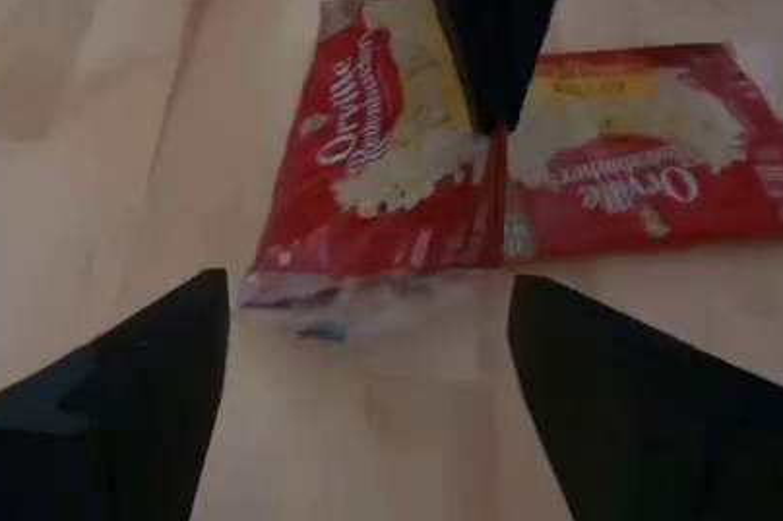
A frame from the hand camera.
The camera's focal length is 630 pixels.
Operator: What is the Euclidean distance from the gripper fingertips to the popcorn bag @ (648, 161)?
Options: 8.4 inches | 2.1 inches | 3.4 inches | 5.3 inches
Robot: 8.4 inches
